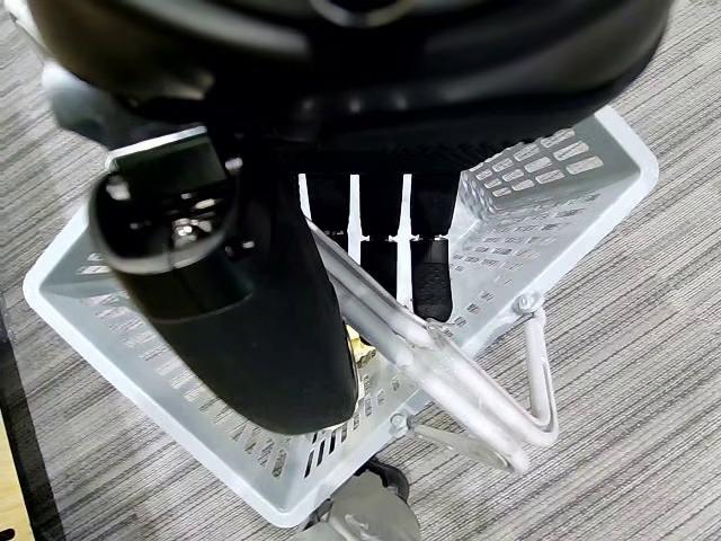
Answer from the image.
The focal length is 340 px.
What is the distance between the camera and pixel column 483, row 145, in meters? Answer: about 0.06 m
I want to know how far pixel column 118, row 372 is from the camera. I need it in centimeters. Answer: about 25 cm
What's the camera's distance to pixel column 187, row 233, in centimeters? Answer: about 6 cm
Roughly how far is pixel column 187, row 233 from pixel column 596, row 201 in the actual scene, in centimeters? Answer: about 28 cm
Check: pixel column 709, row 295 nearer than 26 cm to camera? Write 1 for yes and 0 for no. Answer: 0
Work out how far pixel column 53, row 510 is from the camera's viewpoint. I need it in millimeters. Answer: about 601 mm
